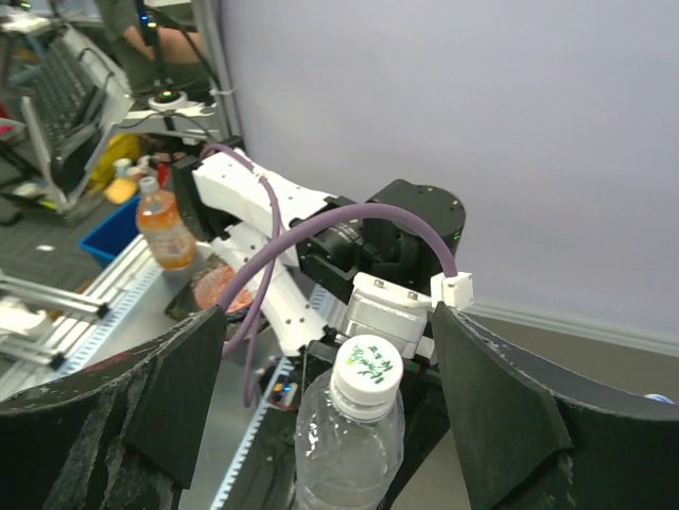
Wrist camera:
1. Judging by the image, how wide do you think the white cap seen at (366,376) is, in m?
That'd be about 0.028 metres.
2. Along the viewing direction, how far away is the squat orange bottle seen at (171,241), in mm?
About 838 millimetres from the camera.
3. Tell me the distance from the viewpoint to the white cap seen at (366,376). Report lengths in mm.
It's roughly 176 millimetres from the lens.
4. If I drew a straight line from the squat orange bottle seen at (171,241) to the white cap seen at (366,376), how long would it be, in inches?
Looks like 29.7 inches.
